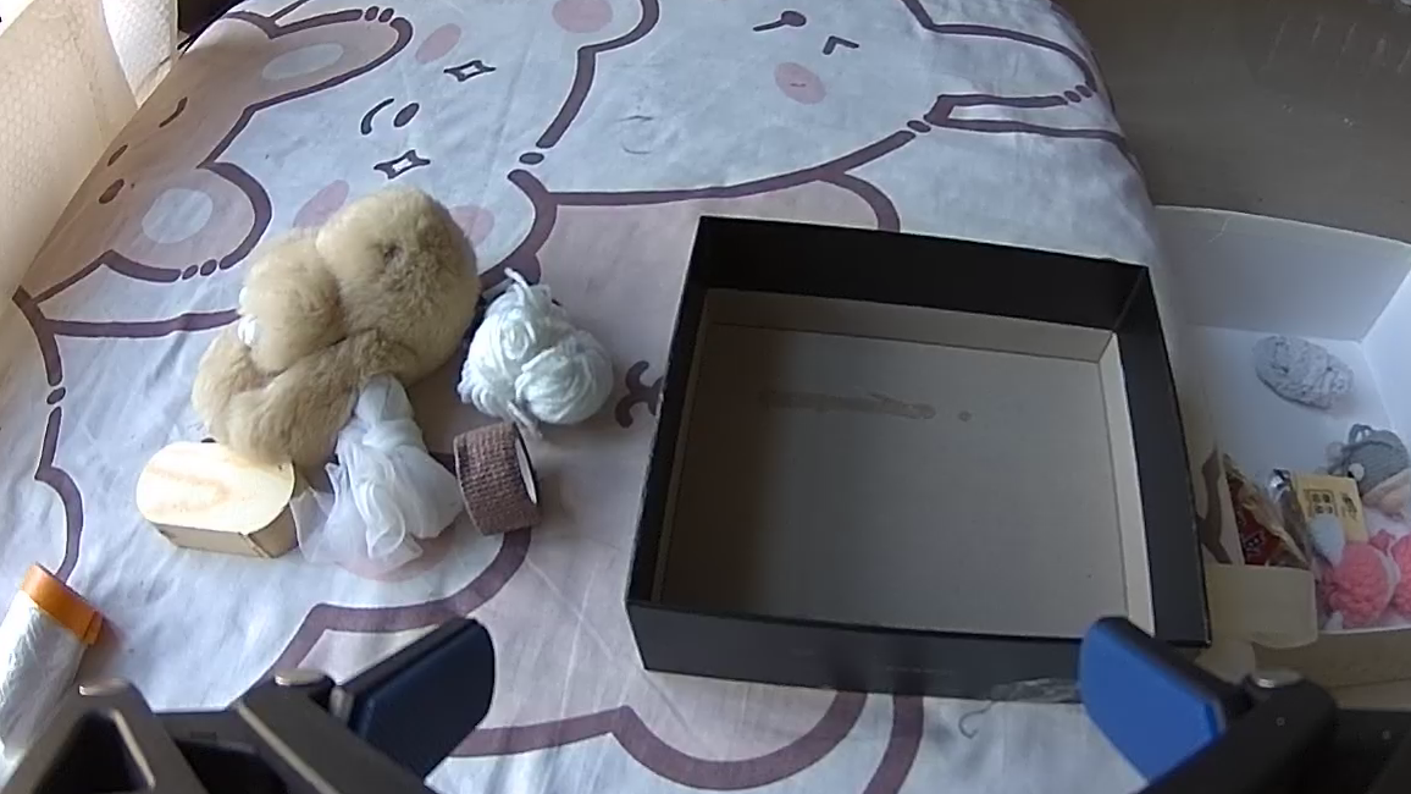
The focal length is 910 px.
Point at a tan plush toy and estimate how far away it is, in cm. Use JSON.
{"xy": [365, 296], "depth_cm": 35.8}
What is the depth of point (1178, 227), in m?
0.606
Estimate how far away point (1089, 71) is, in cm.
59.5
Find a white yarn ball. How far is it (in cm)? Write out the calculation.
Pixel: (535, 367)
Endpoints: (477, 328), (604, 401)
Size in pixels = √((604 - 477)² + (401 - 328)²) = 146 px
True size ≈ 6.3 cm
Distance from the camera = focal length × true size / size in pixels = 910 × 6.3 / 146 = 39.3 cm
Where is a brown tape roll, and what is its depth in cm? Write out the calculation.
Pixel: (487, 461)
Endpoints: (481, 428), (512, 531)
Size in pixels = √((512 - 481)² + (531 - 428)²) = 108 px
True size ≈ 4.3 cm
Distance from the camera = focal length × true size / size in pixels = 910 × 4.3 / 108 = 36.2 cm
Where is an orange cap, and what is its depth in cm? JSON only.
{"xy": [54, 599], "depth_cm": 29.5}
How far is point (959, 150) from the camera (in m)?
0.523
